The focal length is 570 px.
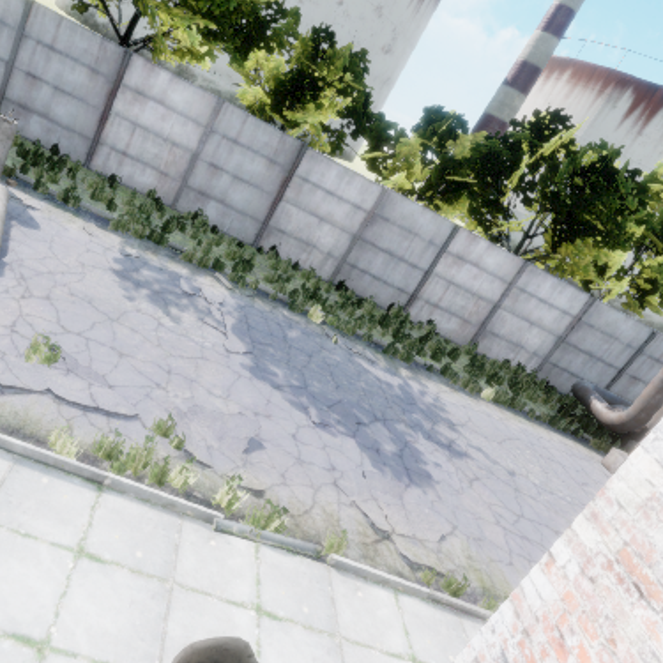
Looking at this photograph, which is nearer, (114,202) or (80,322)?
(80,322)

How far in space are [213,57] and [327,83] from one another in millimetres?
5696

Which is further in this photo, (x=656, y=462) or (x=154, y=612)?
(x=154, y=612)

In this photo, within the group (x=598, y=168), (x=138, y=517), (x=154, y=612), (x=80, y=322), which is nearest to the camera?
(x=154, y=612)

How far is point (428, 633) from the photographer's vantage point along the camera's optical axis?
24.2 ft

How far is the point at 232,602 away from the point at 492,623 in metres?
3.64

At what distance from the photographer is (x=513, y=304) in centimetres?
2077

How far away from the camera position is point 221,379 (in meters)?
10.0

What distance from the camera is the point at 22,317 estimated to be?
838 cm

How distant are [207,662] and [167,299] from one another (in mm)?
10513

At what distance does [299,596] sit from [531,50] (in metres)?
82.2

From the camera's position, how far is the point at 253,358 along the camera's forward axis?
11434 mm

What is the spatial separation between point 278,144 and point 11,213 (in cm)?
853

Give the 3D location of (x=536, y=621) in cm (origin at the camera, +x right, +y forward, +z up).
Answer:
(102, 308, -146)

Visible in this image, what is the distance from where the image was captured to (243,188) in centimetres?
1765

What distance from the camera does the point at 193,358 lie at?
10134 millimetres

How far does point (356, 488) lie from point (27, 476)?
16.5 ft

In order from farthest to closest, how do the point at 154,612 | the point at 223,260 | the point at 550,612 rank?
the point at 223,260 > the point at 154,612 > the point at 550,612

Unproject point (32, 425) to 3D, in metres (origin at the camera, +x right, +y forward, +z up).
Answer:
(-3.66, 6.65, -1.13)

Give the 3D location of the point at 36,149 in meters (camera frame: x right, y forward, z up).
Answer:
(-8.31, 14.87, 5.12)

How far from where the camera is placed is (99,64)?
608 inches

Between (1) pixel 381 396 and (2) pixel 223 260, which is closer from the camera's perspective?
(1) pixel 381 396

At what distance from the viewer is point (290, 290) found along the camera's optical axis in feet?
54.3
